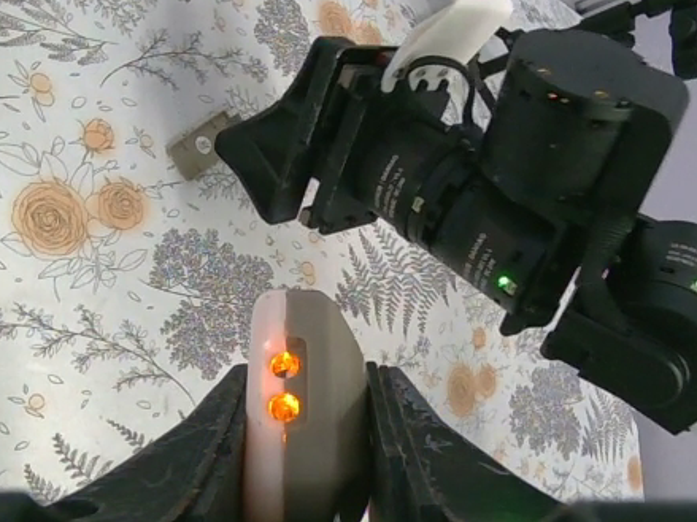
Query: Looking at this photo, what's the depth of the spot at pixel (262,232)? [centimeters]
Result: Approximately 44.8 centimeters
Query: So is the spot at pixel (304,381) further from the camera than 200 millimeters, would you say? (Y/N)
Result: N
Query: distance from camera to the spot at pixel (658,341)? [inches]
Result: Approximately 10.7 inches
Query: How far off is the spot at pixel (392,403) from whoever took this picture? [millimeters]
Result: Approximately 117 millimeters
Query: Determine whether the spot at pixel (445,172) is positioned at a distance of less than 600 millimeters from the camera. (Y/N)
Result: Y
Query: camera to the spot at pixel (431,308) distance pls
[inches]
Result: Approximately 22.3 inches
